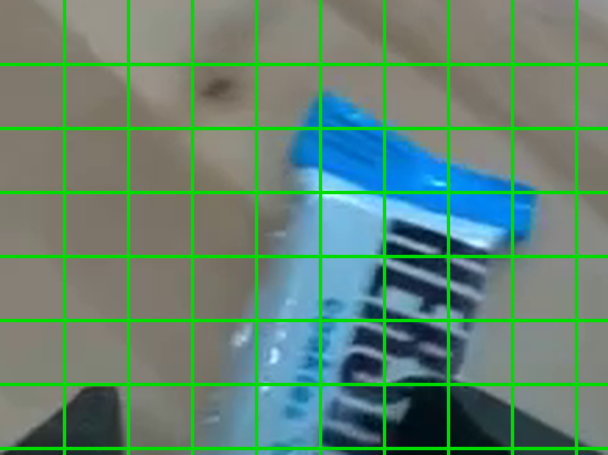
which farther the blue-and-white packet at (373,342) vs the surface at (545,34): the surface at (545,34)
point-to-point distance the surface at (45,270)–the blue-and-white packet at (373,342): 0.05 meters
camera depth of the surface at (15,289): 0.12 meters
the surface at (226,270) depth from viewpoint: 0.13 meters
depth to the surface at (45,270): 0.13 meters
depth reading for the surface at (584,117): 0.13 meters
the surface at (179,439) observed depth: 0.12 meters
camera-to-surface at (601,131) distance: 0.13 meters
